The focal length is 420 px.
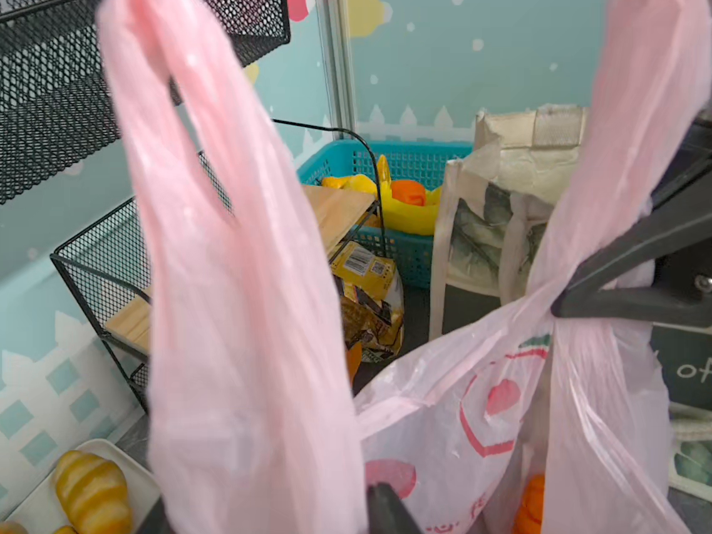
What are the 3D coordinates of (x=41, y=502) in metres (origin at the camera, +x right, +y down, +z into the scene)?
(-0.336, 0.237, 0.394)

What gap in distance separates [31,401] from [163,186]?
1.607 feet

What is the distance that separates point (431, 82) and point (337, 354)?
0.70 m

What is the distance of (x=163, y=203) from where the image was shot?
63 mm

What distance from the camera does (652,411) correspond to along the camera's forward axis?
0.25m

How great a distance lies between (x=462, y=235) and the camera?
375mm

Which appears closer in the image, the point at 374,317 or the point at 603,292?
the point at 603,292

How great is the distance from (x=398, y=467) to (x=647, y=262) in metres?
0.14

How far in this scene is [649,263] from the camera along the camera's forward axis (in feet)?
0.68

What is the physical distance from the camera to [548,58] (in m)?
0.62

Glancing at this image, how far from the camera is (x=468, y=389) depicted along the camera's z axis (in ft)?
0.69

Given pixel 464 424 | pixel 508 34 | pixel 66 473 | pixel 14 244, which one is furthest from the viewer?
pixel 508 34

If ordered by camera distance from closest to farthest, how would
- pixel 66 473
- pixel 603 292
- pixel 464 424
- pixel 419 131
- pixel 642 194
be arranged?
1. pixel 642 194
2. pixel 603 292
3. pixel 464 424
4. pixel 66 473
5. pixel 419 131

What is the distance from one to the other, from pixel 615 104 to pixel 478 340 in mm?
96

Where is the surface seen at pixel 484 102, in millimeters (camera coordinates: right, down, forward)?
(186, -231, 683)

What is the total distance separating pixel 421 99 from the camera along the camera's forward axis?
72.4cm

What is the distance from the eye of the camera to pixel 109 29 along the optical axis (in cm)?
5.7

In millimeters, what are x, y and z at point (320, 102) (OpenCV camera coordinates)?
(-67, -273, 749)

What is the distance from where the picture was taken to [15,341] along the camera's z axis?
375 mm

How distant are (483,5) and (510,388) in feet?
1.84

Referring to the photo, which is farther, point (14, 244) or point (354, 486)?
point (14, 244)

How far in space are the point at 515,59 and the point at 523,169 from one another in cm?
27.2

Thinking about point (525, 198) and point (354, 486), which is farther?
point (525, 198)
